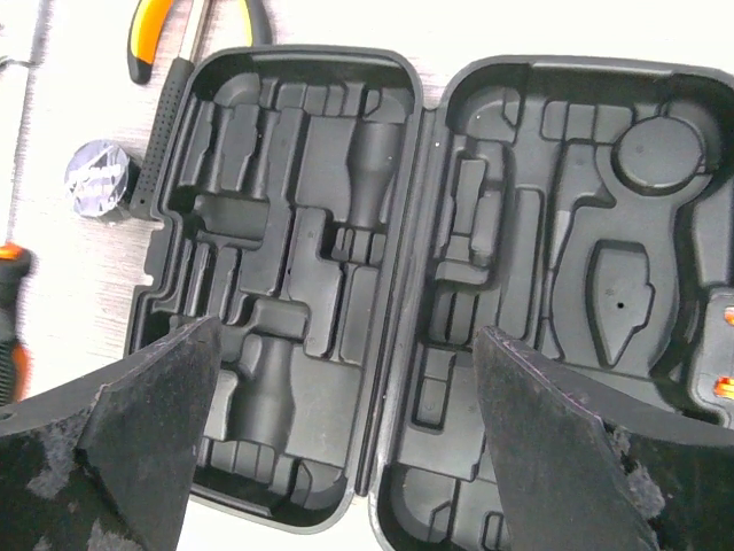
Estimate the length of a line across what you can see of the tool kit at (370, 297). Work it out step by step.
Real size ≈ 29.2 cm
Opposite edges: (136, 288), (725, 313)
Size in pixels = √((725 - 136)² + (313 - 288)²) = 590 px
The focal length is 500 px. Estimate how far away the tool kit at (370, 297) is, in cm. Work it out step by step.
Depth = focal length · real size / size in pixels = 500 · 29.2 / 590 = 24.7 cm
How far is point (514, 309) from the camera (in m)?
0.25
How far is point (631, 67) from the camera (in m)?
0.23
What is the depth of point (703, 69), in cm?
22.0
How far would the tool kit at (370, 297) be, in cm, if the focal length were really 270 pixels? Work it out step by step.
Depth = focal length · real size / size in pixels = 270 · 29.2 / 590 = 13.4 cm
